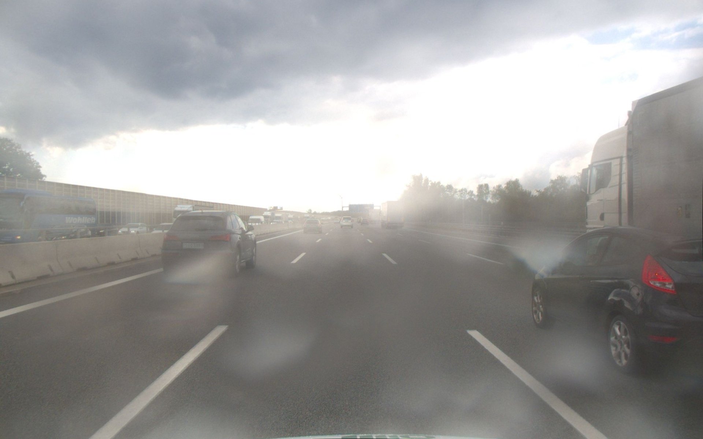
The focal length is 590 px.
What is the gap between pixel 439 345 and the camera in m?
7.19

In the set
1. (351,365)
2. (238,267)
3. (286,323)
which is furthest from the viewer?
(238,267)

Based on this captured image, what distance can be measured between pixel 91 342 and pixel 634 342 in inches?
241

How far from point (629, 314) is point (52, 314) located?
812 centimetres

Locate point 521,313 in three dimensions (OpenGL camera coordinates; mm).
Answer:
(2696, -1525, -9701)

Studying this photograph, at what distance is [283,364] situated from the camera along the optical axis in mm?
6184

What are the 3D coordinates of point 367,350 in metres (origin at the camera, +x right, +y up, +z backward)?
(0.11, -1.49, -6.87)

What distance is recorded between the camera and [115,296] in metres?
11.3

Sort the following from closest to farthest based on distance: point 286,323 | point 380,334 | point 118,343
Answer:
point 118,343
point 380,334
point 286,323

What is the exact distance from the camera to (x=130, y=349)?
681 centimetres

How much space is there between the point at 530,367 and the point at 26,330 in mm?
6498

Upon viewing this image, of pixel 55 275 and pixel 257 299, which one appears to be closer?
pixel 257 299

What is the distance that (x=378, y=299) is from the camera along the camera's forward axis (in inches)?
436

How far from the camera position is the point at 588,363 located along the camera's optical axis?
630 centimetres

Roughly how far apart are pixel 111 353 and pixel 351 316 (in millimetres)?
3661

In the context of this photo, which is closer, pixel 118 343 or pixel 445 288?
pixel 118 343

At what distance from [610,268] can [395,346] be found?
2.57 metres

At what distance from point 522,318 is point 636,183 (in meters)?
6.16

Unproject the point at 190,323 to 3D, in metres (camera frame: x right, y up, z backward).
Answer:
(-2.40, -1.49, -8.54)

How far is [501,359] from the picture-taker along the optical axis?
6.51 meters

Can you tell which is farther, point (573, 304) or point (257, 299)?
point (257, 299)

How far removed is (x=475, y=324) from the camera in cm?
866

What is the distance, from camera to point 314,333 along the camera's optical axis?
310 inches
